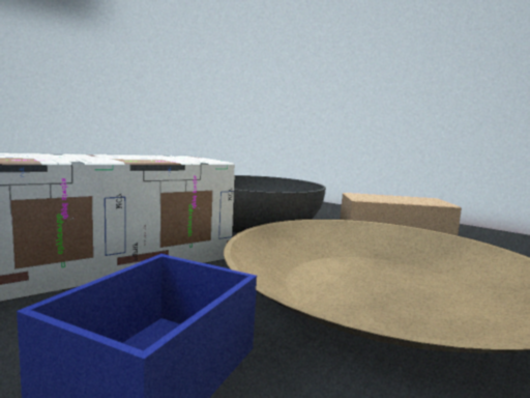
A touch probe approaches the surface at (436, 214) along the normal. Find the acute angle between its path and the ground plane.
0 deg
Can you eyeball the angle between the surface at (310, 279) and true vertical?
90 deg
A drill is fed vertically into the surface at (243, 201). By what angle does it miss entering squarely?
81 deg
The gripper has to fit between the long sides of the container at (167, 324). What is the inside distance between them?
48 mm
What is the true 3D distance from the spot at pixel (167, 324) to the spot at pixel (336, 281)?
118 mm
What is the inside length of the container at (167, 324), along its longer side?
65 mm
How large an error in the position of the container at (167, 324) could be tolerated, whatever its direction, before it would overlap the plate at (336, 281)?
5 mm
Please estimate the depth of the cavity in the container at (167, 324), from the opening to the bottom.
33 mm
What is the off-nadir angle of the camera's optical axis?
81 deg
